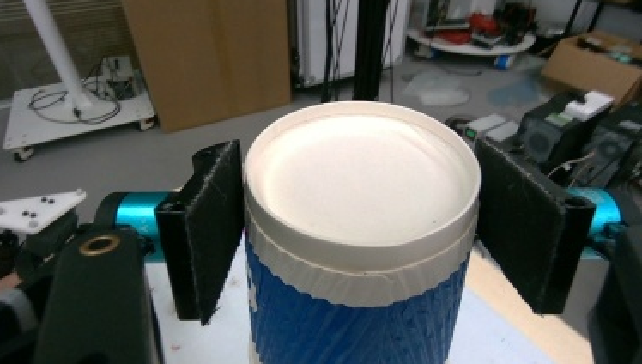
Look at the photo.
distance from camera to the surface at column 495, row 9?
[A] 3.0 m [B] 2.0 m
[A] 3.0 m
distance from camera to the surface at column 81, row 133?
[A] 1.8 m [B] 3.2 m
[A] 1.8 m
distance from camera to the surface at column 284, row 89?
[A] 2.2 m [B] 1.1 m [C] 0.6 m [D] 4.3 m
[A] 2.2 m
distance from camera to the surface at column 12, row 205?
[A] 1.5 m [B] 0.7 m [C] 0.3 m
[C] 0.3 m
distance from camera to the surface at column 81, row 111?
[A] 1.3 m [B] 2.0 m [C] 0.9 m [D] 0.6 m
[B] 2.0 m
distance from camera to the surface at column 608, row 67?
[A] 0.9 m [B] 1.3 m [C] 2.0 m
[C] 2.0 m
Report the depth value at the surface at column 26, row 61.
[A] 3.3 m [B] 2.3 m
[B] 2.3 m
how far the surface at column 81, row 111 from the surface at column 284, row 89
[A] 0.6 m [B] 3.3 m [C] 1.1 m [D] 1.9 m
[C] 1.1 m
